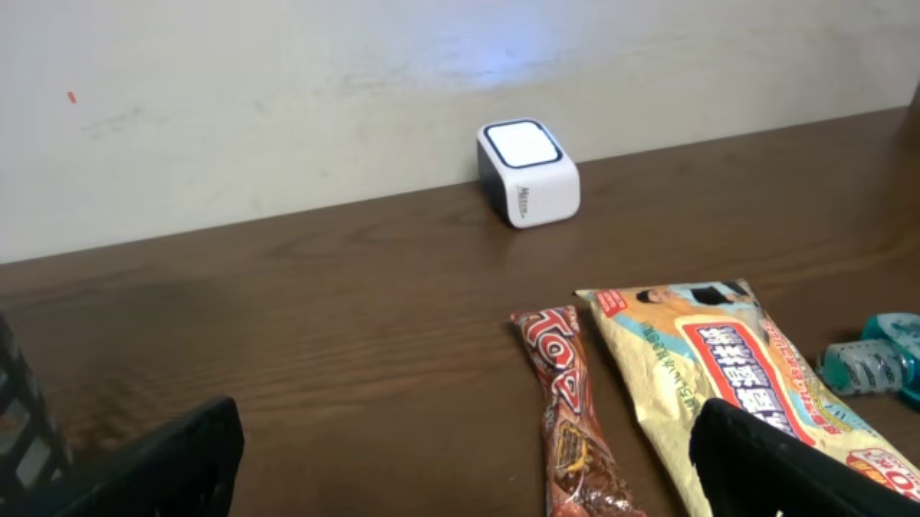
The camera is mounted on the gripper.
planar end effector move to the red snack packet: 63 mm right, 135 mm down.
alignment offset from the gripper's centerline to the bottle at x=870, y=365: 252 mm right, 113 mm down.
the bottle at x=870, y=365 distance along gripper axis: 158 mm.
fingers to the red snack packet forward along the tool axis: 90 mm.
